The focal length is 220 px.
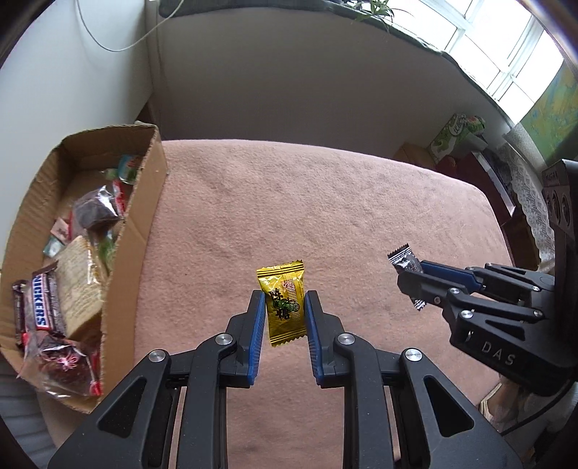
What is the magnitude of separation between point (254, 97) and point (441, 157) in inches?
30.71

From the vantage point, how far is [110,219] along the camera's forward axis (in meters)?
0.164

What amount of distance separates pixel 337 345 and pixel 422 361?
3.3 cm

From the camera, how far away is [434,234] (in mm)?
263

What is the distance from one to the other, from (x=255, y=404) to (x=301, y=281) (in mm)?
119

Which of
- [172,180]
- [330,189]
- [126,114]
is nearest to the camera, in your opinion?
[172,180]

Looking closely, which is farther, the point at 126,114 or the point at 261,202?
the point at 126,114

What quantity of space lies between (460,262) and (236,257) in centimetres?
31.4

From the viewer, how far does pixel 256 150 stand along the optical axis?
0.255 m

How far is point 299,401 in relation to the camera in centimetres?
15.3

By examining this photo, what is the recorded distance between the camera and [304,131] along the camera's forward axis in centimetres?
72.5

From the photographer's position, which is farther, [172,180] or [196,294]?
[172,180]

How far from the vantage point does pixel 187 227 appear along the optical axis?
0.200 meters

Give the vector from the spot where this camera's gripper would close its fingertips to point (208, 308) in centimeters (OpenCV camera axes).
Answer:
(-6.5, 2.4, 4.4)

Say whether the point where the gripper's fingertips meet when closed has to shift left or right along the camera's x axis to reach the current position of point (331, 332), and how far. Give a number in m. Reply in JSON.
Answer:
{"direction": "right", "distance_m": 0.019}

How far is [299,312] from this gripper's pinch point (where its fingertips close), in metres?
0.015

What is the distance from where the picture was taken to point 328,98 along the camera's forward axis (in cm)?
59.7

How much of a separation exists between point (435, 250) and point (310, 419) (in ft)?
0.835

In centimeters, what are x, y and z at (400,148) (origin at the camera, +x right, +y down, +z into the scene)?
(50.0, -39.7, 80.7)

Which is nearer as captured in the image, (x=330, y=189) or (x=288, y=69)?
(x=330, y=189)

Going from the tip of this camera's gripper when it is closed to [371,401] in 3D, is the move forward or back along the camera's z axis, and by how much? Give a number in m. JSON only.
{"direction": "back", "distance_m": 0.084}

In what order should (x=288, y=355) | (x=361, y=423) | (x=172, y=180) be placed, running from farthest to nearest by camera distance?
(x=172, y=180) > (x=288, y=355) > (x=361, y=423)

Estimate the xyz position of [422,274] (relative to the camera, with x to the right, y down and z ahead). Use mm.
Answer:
(96, 24, 133)

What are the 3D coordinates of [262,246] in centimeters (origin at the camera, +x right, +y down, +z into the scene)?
(-2.1, 0.6, 20.8)

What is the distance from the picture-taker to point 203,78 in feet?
1.577

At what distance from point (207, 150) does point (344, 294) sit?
0.222 metres

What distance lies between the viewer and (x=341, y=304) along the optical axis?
20.0cm
